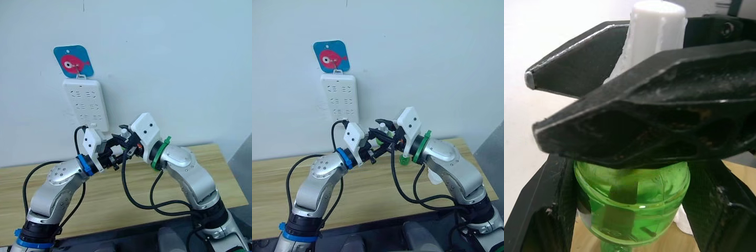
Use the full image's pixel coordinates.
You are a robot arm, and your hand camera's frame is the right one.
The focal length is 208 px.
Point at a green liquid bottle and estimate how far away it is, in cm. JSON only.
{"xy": [630, 194], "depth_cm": 6.3}
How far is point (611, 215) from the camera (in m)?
0.07
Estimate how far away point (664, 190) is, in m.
0.06
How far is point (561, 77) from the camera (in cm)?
7.1
